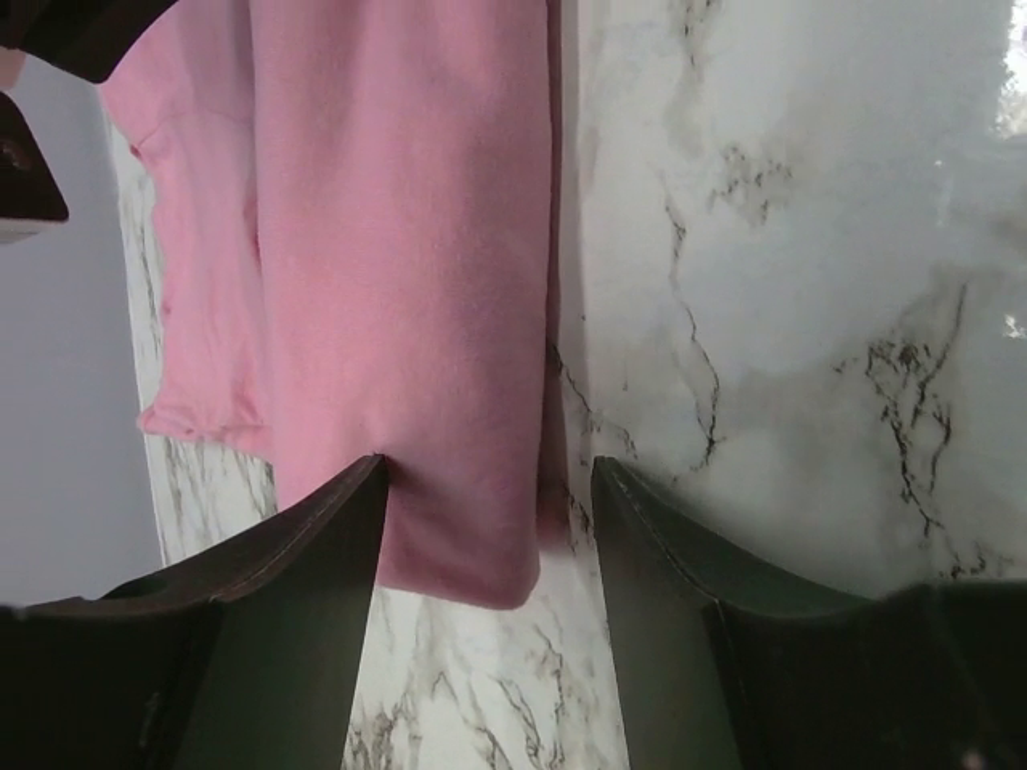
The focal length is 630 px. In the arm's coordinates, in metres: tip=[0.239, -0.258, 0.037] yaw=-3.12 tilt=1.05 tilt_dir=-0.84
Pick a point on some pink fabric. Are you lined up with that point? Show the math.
Pink fabric: at (382, 328)
Going straight down, the gripper lands at: (490, 471)
Gap right in the picture ~ -0.021 m
Gap up in the picture ~ 0.034 m
Picture right, in the arm's axes = (cos(yaw), sin(yaw)) = (cos(-3.12), sin(-3.12)) = (-1.000, -0.022)
Picture up, in the arm's axes = (-sin(yaw), cos(yaw)) = (0.022, -1.000)
Move = gap right * picture right + gap up * picture up = -0.021 * (-1.000, -0.022) + 0.034 * (0.022, -1.000) = (0.022, -0.034) m
Target = tip + move = (0.239, -0.258) + (0.022, -0.034) = (0.261, -0.292) m
Distance to move = sqrt(0.022**2 + (-0.034)**2) = 0.040 m
Lined up (within 0.02 m)? 0.040 >= 0.02, so no
